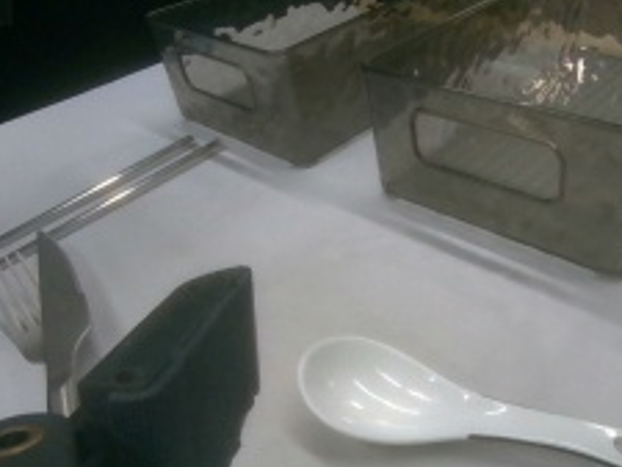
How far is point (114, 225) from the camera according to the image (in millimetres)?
377

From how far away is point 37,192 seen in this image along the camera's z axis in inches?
16.91

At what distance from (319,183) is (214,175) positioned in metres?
0.075

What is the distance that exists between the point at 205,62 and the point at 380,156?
0.149 meters

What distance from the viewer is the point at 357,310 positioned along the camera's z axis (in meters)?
0.276

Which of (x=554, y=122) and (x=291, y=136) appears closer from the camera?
(x=554, y=122)

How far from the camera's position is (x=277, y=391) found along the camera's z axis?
24.8cm

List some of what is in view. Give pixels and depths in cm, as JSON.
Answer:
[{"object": "white spoon", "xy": [471, 410], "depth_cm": 20.7}]

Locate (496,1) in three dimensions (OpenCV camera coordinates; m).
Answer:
(0.117, -0.146, 0.370)

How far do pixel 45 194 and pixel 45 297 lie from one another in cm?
14.0

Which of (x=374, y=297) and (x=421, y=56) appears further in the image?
(x=421, y=56)

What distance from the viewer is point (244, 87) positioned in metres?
0.392

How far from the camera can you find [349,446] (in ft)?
0.716

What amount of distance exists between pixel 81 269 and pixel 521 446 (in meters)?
0.250

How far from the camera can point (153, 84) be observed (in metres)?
0.559

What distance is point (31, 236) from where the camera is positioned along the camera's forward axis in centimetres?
38.5

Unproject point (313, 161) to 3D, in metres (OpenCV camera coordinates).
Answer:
(0.003, -0.046, 0.396)

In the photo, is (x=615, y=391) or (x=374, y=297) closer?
(x=615, y=391)
